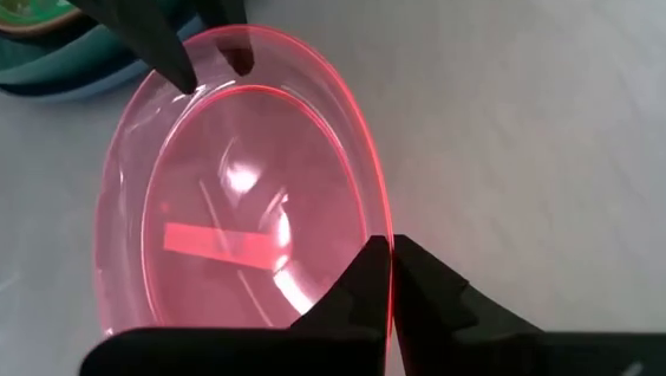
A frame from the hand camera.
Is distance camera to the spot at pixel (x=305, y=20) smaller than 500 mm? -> yes
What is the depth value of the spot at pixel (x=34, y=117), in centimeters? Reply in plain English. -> From the viewpoint of this photo, the spot at pixel (x=34, y=117) is 28.6 cm away.
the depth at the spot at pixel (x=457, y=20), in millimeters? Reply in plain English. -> Relative to the camera, the spot at pixel (x=457, y=20) sits at a depth of 195 mm.
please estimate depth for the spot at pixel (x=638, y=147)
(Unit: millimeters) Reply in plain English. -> The spot at pixel (x=638, y=147) sits 142 mm from the camera.
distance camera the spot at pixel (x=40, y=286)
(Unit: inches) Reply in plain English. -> The camera is separated from the spot at pixel (x=40, y=286) by 8.5 in.
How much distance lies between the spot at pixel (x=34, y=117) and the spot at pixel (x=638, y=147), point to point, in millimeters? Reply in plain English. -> The spot at pixel (x=34, y=117) and the spot at pixel (x=638, y=147) are 368 mm apart.
